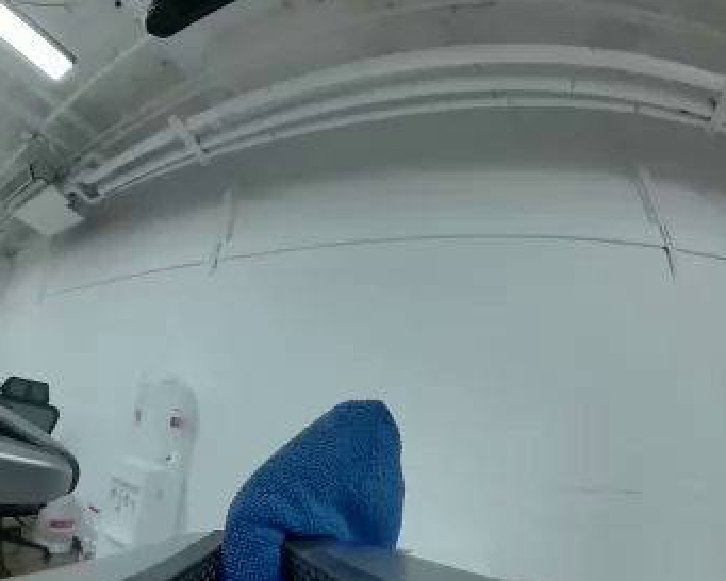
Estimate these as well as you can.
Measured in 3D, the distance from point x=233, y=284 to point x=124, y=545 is 59.2 inches.
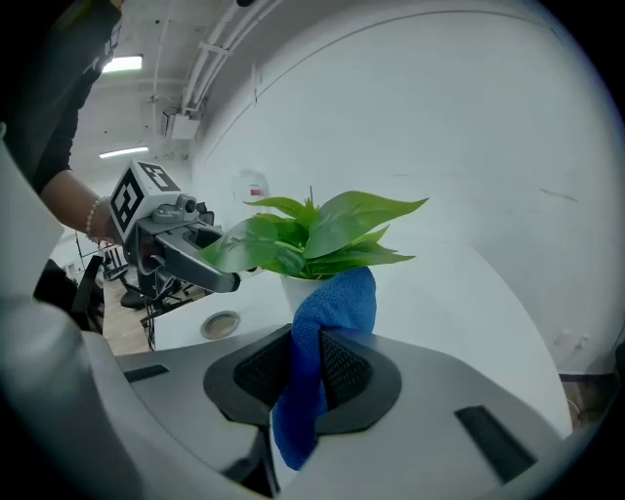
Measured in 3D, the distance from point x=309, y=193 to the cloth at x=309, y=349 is 39.5 inches.
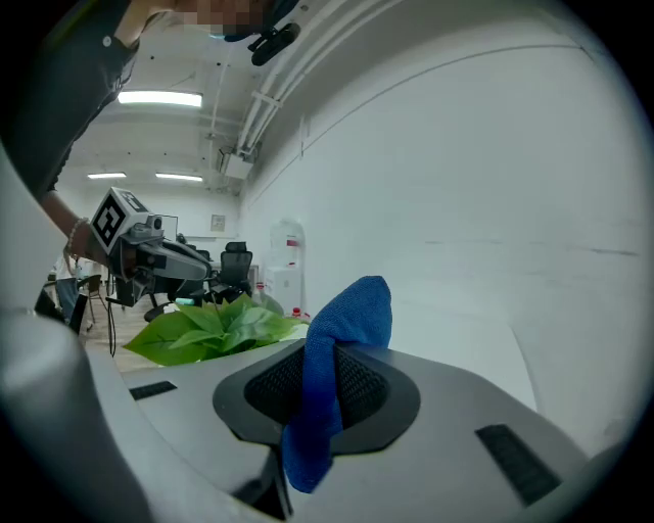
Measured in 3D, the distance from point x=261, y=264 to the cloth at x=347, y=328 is 104.9 inches.
